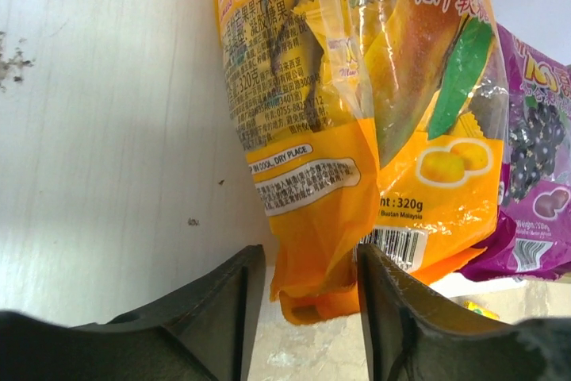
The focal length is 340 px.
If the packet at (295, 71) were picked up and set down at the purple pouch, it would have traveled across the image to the right.
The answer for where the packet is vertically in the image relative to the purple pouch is up.
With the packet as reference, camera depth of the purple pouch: farther.
